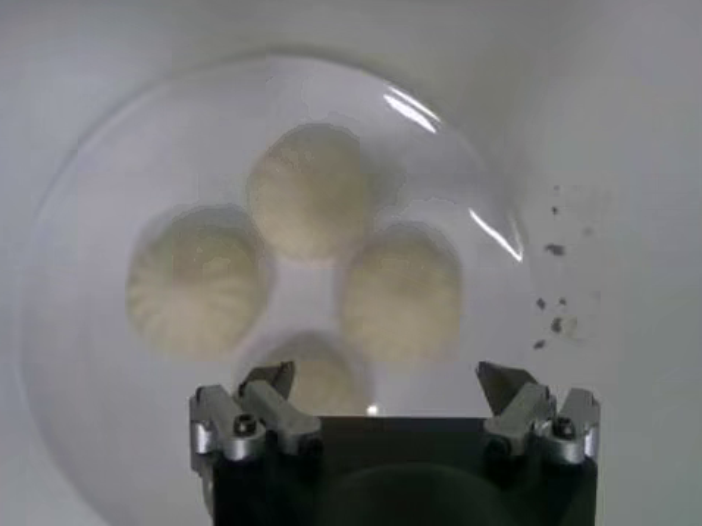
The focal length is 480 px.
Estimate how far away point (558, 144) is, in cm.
33.9
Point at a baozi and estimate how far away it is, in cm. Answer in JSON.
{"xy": [403, 293], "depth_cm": 30.7}
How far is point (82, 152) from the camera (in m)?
0.271
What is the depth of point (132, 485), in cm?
28.0
